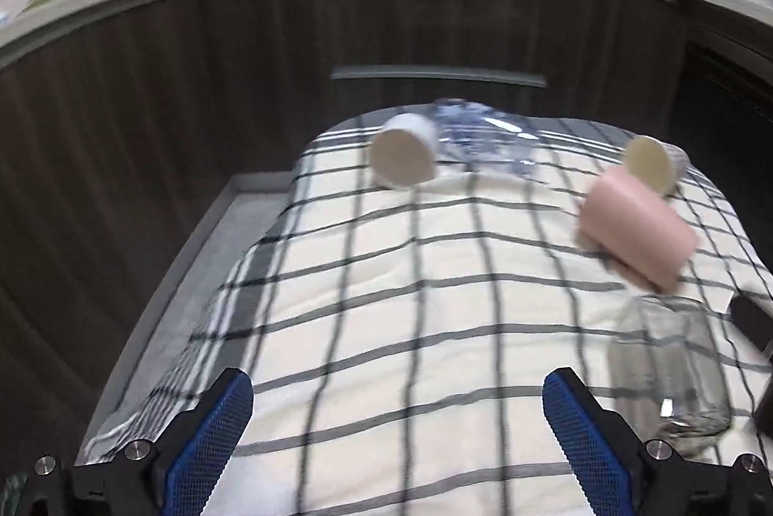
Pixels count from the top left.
the white cup @ [403, 148] depth:
353mm.
the white cup @ [403, 148] physical width:
68mm.
